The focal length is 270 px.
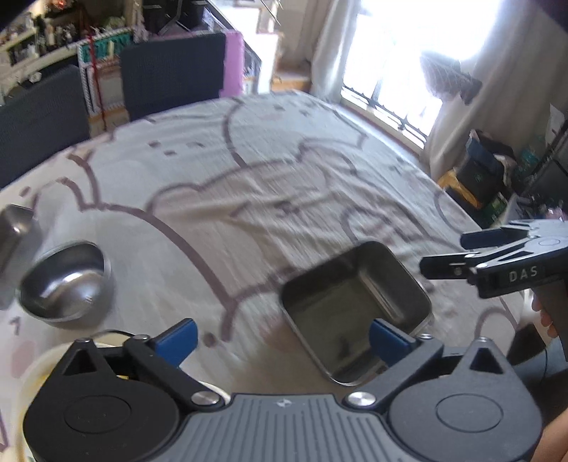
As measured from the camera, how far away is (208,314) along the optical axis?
243mm

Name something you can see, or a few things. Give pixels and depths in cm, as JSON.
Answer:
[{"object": "bear-print tablecloth", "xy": [248, 198], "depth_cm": 33.5}, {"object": "round steel bowl", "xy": [67, 284], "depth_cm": 22.1}, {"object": "square steel dish", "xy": [355, 305], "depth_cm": 27.4}]

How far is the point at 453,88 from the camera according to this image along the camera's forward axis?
3.696 feet

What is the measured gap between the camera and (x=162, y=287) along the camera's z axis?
24.9 centimetres

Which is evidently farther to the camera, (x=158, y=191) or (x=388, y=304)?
(x=158, y=191)

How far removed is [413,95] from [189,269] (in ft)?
8.637

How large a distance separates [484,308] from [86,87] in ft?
7.165

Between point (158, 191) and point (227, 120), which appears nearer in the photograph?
point (158, 191)

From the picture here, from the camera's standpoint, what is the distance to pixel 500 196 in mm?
1263

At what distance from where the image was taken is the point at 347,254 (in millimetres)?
258

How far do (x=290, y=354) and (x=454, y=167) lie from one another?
222.1cm

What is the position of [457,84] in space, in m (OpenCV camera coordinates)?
(1.054, -1.064, 1.079)

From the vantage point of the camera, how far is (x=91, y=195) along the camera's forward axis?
298 millimetres

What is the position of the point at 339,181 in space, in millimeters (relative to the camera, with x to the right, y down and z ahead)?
(86, -119, 387)

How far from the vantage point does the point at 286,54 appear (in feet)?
7.603

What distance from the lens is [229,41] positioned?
133.3cm

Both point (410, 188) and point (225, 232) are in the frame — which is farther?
point (410, 188)

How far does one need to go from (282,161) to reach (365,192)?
0.445ft
